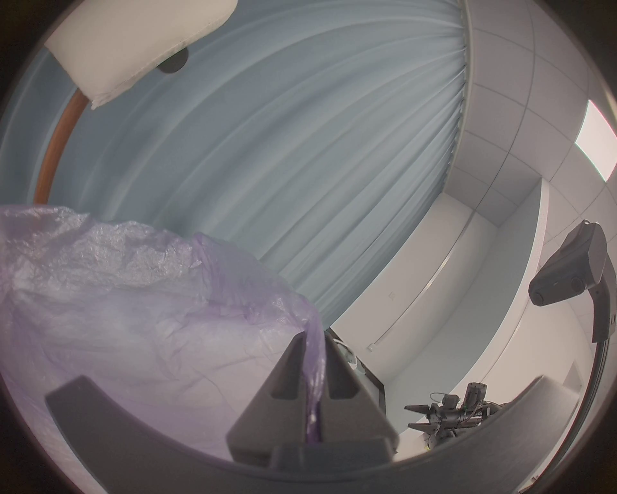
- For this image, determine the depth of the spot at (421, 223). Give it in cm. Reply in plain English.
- The spot at (421, 223) has a depth from the camera of 209.6 centimetres.
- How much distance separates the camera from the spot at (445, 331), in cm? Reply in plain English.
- Relative to the camera, the spot at (445, 331) sits at a depth of 155.2 centimetres.
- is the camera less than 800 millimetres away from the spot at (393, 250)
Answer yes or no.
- no
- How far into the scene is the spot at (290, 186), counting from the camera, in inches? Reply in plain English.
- The z-distance from the camera to the spot at (290, 186) is 21.6 inches.
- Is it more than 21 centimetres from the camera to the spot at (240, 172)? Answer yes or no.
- yes
